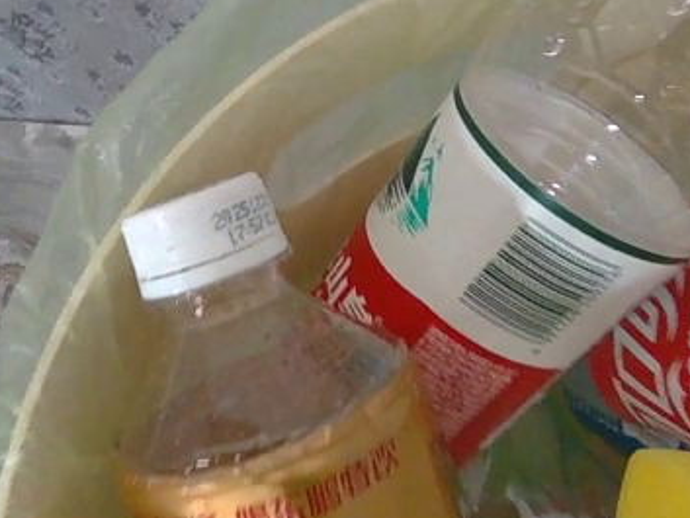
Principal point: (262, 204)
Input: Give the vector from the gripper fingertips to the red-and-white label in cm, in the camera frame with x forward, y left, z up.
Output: 5.9, -5.0, 2.4
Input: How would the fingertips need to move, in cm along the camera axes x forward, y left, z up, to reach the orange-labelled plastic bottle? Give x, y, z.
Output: 3.6, -0.2, -1.1
